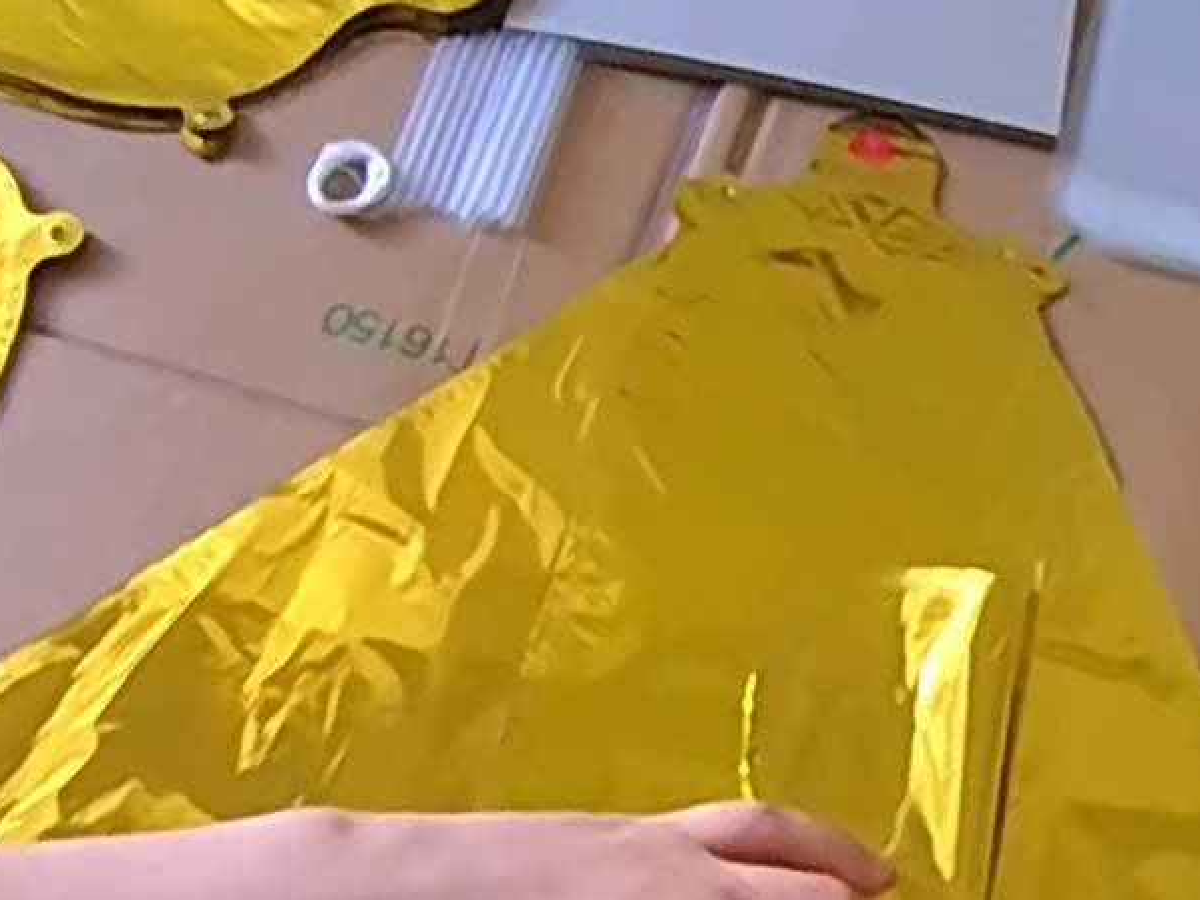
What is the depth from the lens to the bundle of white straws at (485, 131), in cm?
52.0
